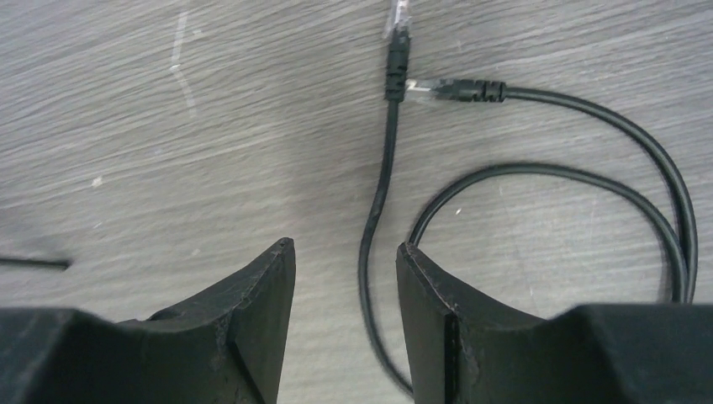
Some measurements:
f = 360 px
The surface at (x=431, y=337) and the surface at (x=284, y=83): distance? I need it in mm. Roughly is fine. Tell me briefly. Answer: Roughly 152mm.
Which sits in front relative to the camera, the surface at (x=138, y=161) or the surface at (x=431, y=173)? Answer in a sentence. Answer: It's the surface at (x=431, y=173).
At what distance from the camera does the surface at (x=136, y=234) appear? I need it in mm. Roughly is fine. Tell me briefly. Answer: Close to 225mm.
